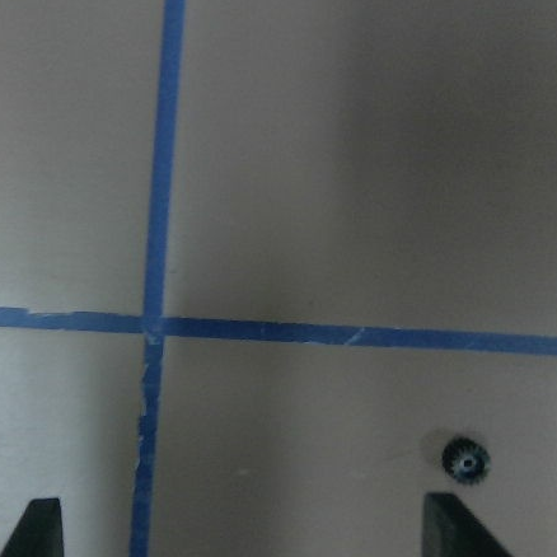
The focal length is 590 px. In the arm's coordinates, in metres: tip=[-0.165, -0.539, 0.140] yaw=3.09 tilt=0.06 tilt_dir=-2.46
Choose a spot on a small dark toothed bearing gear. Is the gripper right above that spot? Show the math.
Small dark toothed bearing gear: at (464, 459)
Going straight down, the gripper lands at: (206, 387)
Error right in the picture ≈ 0.135 m
Error up in the picture ≈ -0.042 m
Picture right, in the arm's axes = (cos(yaw), sin(yaw)) = (cos(3.09), sin(3.09)) = (-0.999, 0.052)
Picture up, in the arm's axes = (-sin(yaw), cos(yaw)) = (-0.052, -0.999)
Move = error right × picture right + error up × picture up = 0.135 × (-0.999, 0.052) + (-0.042) × (-0.052, -0.999) = (-0.133, 0.049) m
Target = tip + move = (-0.165, -0.539) + (-0.133, 0.049) = (-0.298, -0.490) m
Distance to move = √((-0.133)² + 0.049²) = 0.142 m
Lined up (within 0.02 m)? 0.142 ≥ 0.02, so no
